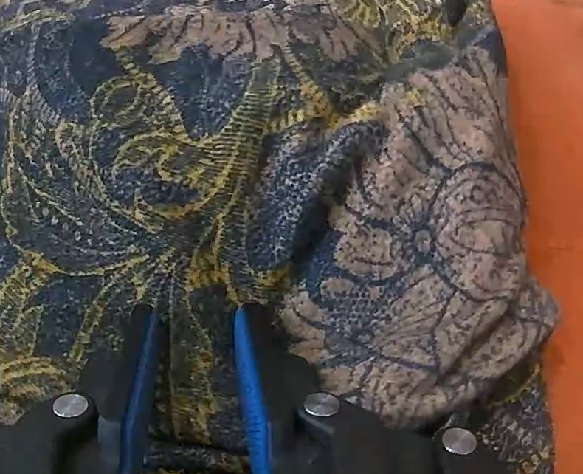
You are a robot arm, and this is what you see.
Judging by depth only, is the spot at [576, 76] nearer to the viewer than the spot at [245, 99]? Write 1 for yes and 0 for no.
0
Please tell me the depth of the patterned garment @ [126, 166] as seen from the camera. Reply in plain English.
0.120 metres, roughly.
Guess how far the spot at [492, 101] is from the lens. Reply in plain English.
Roughly 0.124 metres from the viewpoint.
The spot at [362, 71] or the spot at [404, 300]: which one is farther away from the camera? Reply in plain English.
The spot at [362, 71] is further.
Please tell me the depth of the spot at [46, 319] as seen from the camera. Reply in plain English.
About 0.108 metres.
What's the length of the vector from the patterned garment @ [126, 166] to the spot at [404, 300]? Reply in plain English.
approx 0.082 metres
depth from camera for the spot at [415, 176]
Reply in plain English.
It's 0.114 metres away.
